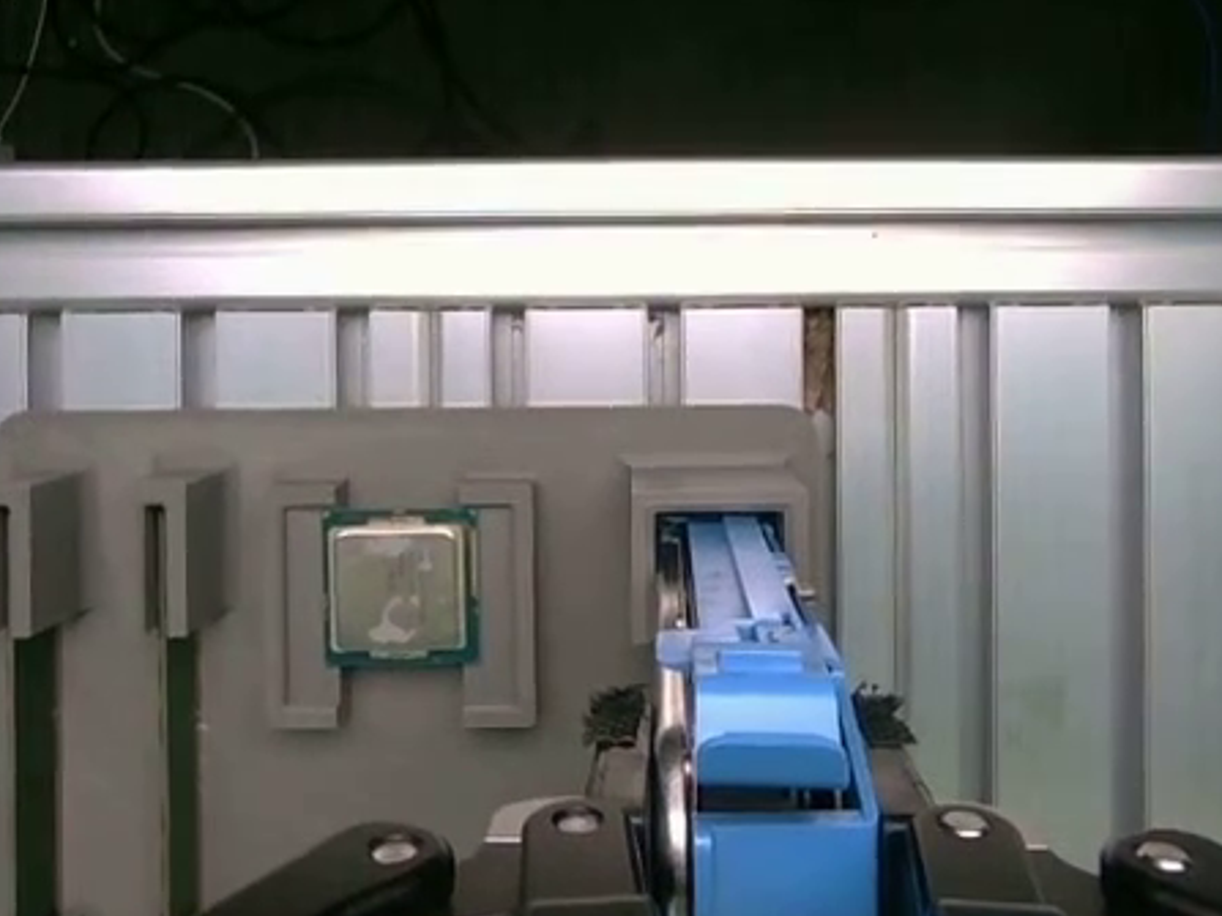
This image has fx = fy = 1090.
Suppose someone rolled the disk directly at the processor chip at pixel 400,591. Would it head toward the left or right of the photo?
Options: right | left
left
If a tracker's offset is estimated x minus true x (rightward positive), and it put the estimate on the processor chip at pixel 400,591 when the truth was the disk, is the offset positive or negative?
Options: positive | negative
negative
